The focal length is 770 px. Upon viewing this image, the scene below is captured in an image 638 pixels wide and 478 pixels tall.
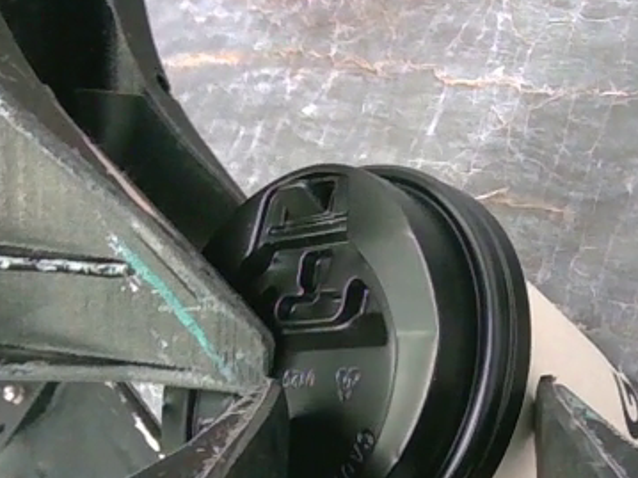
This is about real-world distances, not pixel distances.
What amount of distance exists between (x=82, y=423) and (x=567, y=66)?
0.288 metres

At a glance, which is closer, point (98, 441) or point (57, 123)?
point (57, 123)

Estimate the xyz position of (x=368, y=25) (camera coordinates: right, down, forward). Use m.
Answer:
(0.026, -0.102, 0.383)

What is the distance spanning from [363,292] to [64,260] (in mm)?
62

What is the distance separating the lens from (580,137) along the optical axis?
275mm

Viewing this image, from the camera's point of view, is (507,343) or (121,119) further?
(121,119)

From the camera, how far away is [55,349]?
0.169m

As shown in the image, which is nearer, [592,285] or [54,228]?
[54,228]

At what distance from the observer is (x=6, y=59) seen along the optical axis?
0.530ft

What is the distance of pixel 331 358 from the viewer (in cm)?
14.7

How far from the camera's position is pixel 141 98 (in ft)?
0.690

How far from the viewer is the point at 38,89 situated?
0.163 metres

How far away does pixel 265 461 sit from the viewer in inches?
4.69

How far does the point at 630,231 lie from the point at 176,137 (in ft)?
0.479

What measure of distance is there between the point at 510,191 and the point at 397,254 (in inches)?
6.10

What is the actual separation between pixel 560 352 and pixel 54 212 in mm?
110

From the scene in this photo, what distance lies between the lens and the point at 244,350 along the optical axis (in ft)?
0.517

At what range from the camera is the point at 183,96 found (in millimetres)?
467

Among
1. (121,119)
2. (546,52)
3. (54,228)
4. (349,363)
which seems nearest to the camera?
(349,363)

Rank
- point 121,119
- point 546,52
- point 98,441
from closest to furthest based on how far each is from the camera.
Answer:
point 121,119 → point 546,52 → point 98,441

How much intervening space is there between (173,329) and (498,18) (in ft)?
0.741

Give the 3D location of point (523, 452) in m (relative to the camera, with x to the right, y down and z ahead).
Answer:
(0.039, 0.040, 0.139)

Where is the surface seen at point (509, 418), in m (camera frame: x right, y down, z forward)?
(0.034, 0.032, 0.130)
